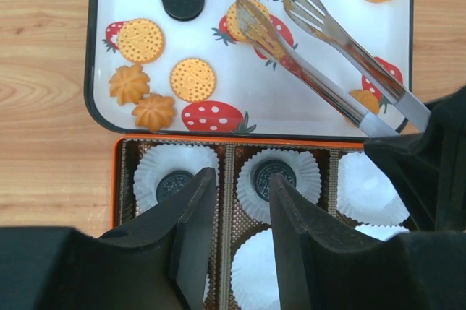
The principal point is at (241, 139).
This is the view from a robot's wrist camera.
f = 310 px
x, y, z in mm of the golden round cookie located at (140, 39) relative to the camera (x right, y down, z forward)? (-106, -107, 329)
